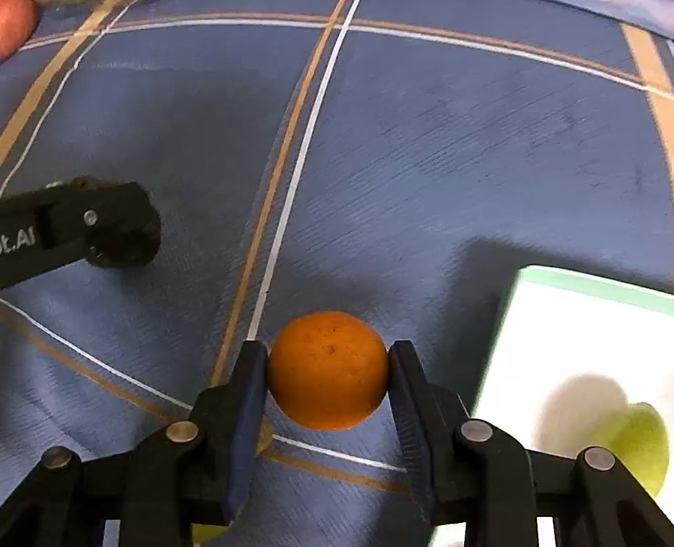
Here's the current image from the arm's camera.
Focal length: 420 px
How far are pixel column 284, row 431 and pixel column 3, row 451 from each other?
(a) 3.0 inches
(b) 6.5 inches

b

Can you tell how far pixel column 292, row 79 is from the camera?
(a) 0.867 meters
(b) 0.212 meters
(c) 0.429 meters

b

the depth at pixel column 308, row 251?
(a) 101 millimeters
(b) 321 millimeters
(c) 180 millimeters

c

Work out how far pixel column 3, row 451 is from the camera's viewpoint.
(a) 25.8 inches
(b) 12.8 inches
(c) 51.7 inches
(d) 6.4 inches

d

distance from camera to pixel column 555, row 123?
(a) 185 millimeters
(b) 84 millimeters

a

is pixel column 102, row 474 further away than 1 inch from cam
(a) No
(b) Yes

b

